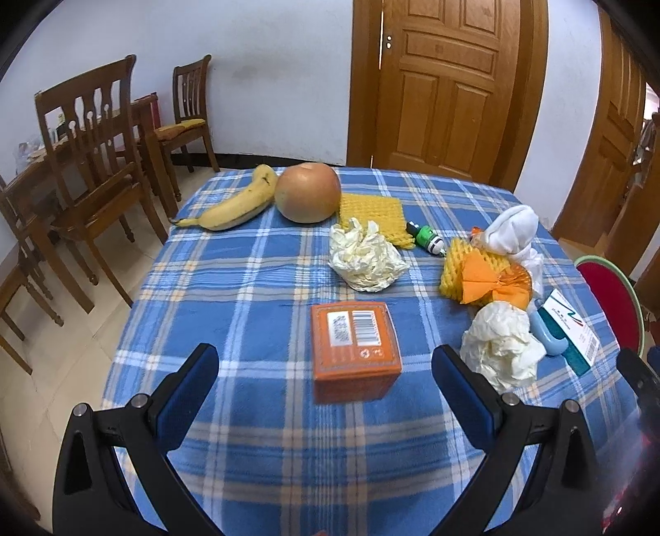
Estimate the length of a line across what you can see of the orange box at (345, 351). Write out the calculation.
True span ≈ 4.3 cm
Edge pixels: (312, 354), (398, 348)
Apparent span = sqrt((398 - 312)^2 + (354 - 348)^2) = 86 px
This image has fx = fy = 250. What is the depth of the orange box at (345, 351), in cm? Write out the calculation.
Depth = focal length * true span / apparent span = 250 * 4.3 / 86 = 12.5 cm
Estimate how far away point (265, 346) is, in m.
0.17
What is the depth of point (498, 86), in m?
0.86
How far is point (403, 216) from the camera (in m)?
0.28
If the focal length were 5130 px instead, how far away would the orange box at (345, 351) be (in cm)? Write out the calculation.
Depth = focal length * true span / apparent span = 5130 * 4.3 / 86 = 256.5 cm
